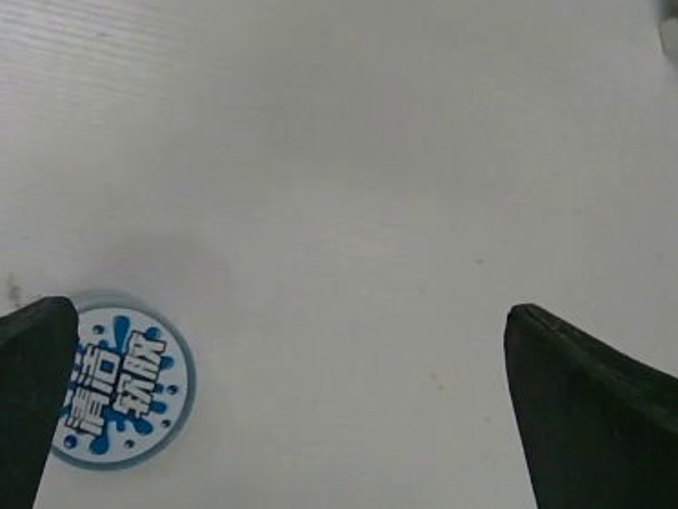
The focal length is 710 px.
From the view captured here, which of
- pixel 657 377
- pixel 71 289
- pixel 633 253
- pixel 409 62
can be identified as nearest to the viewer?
pixel 657 377

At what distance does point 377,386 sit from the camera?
1.241 feet

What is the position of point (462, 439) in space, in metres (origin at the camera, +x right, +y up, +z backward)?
(0.068, -0.102, -0.398)

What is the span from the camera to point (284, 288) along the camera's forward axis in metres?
0.359

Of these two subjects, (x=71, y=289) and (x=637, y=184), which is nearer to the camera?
(x=71, y=289)

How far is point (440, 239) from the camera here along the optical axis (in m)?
0.392

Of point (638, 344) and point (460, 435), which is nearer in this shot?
point (460, 435)

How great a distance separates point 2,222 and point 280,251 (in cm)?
13.0

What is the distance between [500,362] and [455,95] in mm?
152

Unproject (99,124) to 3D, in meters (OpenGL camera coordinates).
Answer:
(-0.112, 0.061, -0.325)

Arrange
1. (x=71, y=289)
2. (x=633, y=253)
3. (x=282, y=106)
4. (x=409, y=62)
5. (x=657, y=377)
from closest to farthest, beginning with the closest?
(x=657, y=377) < (x=71, y=289) < (x=282, y=106) < (x=409, y=62) < (x=633, y=253)

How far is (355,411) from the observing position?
0.374m

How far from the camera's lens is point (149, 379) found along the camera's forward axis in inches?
10.57

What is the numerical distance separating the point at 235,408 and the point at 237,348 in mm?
29

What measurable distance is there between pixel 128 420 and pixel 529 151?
0.883 feet

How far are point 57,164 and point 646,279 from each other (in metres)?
0.347

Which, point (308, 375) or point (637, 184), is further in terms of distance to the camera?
point (637, 184)

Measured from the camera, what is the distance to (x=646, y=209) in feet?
1.460

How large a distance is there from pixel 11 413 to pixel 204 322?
227 mm

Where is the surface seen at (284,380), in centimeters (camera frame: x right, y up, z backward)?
(-2.8, -6.3, -35.9)

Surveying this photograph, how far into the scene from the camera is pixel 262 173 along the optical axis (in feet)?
1.162

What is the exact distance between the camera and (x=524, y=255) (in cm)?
41.2

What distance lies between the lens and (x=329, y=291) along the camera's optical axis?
0.368 meters
